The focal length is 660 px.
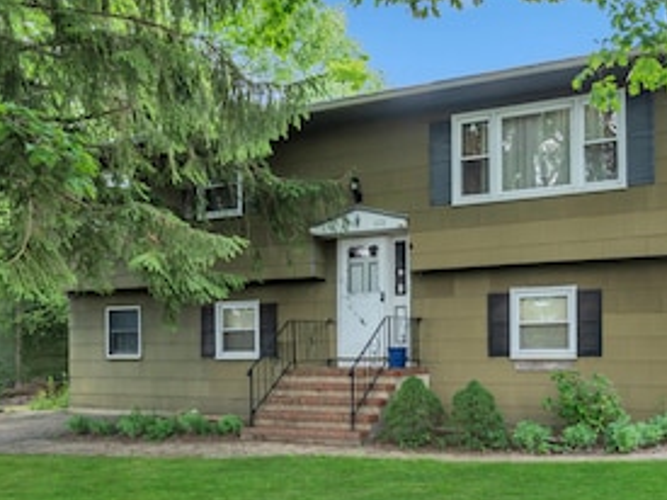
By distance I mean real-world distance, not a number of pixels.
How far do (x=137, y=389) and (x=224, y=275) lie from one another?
4.29 m

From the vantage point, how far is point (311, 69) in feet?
72.3

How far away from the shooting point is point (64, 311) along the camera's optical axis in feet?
72.7

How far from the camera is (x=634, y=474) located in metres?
6.58

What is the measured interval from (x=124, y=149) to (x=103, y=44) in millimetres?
1204

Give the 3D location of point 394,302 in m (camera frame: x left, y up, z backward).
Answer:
(-1.11, -0.94, -11.44)

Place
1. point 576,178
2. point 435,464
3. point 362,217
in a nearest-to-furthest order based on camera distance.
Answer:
point 435,464 → point 576,178 → point 362,217

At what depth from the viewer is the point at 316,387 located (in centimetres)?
1115

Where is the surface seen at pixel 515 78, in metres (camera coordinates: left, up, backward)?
(-2.72, 2.46, -9.84)

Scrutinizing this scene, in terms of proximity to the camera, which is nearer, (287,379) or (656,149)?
(656,149)

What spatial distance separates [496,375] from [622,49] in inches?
222

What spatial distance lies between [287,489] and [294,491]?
0.52 feet

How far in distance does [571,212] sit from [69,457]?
804cm

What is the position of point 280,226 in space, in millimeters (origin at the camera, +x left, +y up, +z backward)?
(827, 328, -11950)

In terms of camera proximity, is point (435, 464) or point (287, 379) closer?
point (435, 464)

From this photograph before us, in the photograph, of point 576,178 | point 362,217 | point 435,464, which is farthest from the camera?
point 362,217

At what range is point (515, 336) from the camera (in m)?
10.0

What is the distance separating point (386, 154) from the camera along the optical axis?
11699mm

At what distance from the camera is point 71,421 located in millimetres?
12495

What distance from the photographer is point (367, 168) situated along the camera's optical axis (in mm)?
11894

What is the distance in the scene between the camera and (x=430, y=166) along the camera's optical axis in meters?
11.1

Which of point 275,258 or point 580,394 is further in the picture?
point 275,258

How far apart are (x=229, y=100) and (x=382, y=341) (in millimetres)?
4764
